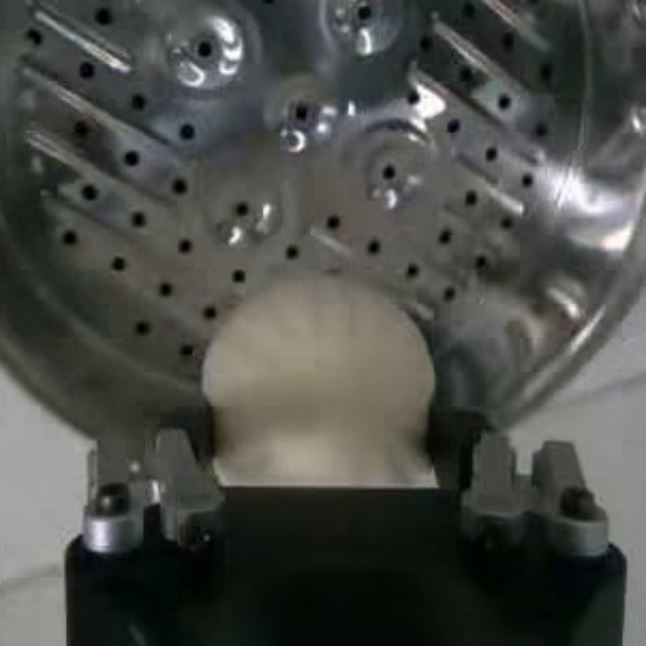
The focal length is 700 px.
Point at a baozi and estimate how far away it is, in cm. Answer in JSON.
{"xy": [317, 383], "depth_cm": 22.1}
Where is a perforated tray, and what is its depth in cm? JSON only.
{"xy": [302, 97], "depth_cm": 31.0}
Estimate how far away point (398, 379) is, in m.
0.227
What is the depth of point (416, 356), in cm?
23.4
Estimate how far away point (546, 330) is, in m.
0.298
